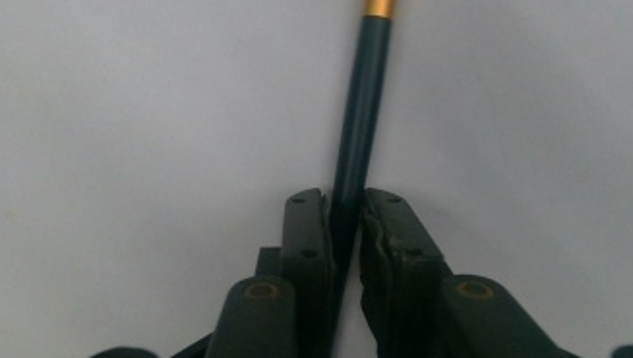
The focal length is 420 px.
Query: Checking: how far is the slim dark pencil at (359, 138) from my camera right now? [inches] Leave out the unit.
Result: 4.1
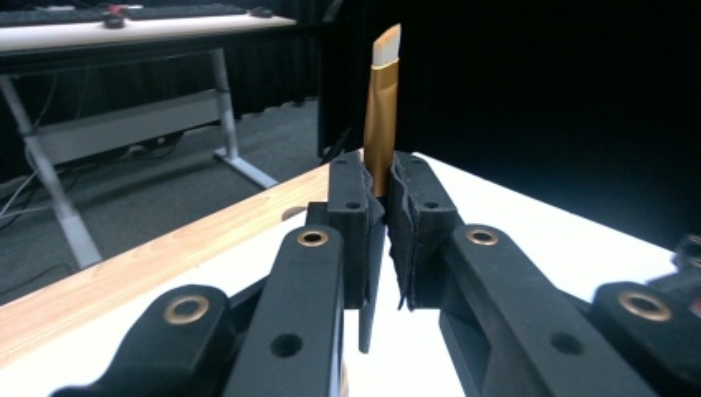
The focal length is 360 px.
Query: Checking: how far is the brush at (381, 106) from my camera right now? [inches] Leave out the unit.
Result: 4.1
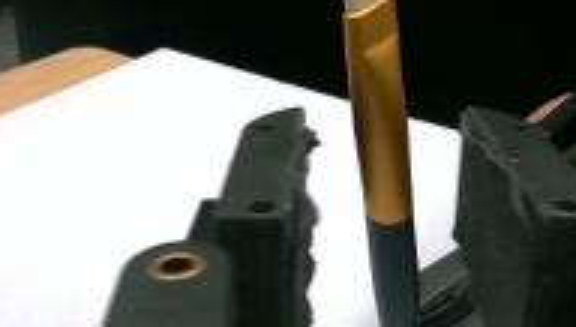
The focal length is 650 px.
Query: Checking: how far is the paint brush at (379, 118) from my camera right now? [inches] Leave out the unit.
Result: 3.8
